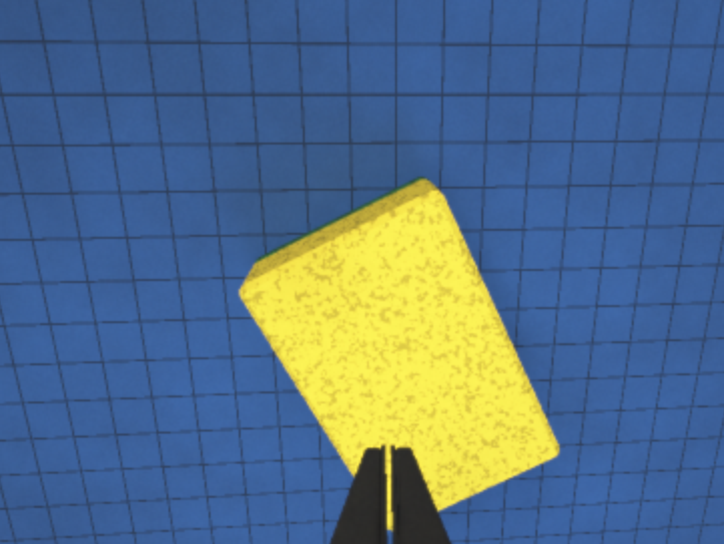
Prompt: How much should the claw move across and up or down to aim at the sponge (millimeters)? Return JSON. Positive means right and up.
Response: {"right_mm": 5, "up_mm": 13}

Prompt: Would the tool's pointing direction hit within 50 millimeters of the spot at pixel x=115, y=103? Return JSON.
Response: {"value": false}

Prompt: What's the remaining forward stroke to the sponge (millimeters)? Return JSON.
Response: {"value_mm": 47}

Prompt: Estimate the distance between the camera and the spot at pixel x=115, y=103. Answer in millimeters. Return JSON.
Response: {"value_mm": 177}

